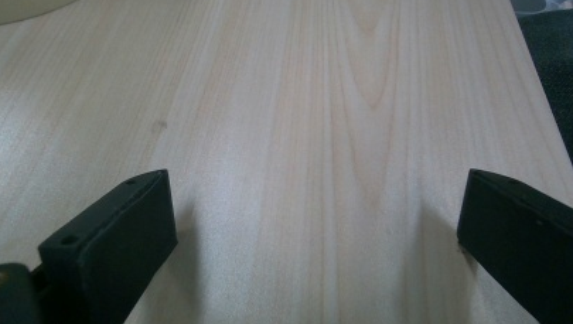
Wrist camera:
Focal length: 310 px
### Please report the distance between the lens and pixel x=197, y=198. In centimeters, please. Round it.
~10 cm

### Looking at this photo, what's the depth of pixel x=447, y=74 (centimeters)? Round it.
~13 cm

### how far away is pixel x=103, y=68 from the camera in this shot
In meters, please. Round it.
~0.13 m

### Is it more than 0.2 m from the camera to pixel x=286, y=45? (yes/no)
no

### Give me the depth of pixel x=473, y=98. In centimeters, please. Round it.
~12 cm

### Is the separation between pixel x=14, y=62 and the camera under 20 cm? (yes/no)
yes

